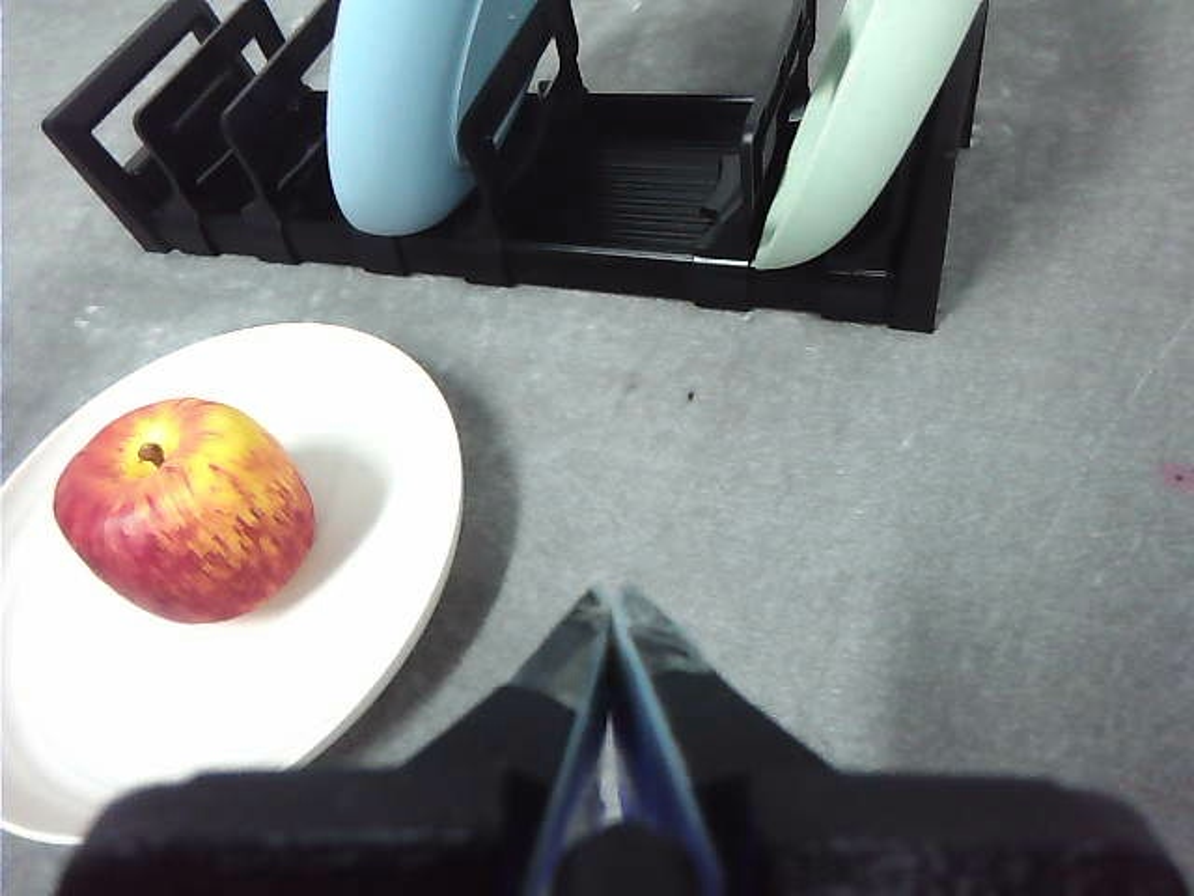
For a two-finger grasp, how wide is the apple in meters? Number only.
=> 0.076
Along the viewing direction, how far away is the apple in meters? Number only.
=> 0.257
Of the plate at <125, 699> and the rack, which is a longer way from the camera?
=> rack
